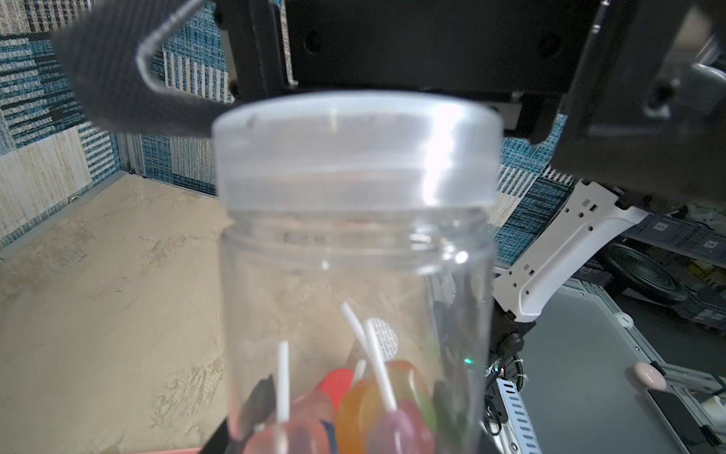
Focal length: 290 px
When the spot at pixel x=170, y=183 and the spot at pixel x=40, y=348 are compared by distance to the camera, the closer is the spot at pixel x=40, y=348.
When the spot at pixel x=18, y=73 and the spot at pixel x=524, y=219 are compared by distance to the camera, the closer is the spot at pixel x=18, y=73.
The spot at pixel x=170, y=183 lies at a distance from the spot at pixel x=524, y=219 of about 0.858 meters.
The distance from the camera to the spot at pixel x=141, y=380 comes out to 0.353 meters.
